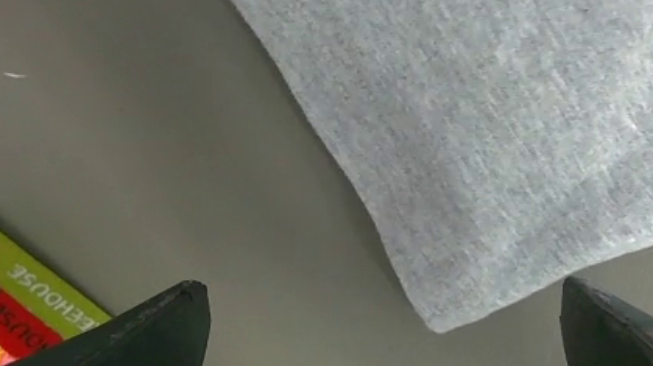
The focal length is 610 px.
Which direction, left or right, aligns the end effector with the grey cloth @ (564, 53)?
Right.

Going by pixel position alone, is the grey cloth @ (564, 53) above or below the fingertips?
Above.

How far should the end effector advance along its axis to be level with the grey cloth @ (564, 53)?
0.074 metres.

